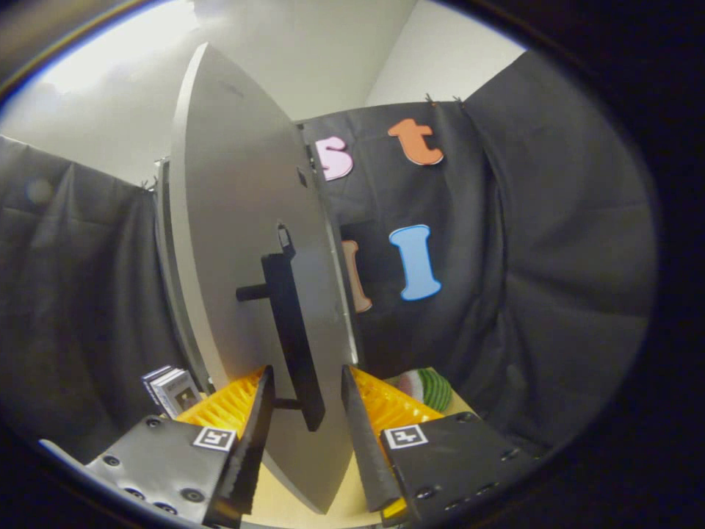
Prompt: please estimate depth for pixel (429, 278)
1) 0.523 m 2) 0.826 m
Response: 2)

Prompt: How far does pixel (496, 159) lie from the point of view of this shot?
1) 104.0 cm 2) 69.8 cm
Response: 2)

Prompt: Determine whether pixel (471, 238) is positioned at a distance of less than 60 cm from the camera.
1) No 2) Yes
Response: 1)

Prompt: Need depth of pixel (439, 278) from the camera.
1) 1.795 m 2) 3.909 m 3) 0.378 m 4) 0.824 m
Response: 4)

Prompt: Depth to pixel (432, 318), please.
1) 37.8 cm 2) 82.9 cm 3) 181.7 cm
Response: 2)

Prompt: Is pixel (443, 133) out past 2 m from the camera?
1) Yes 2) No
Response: 2)

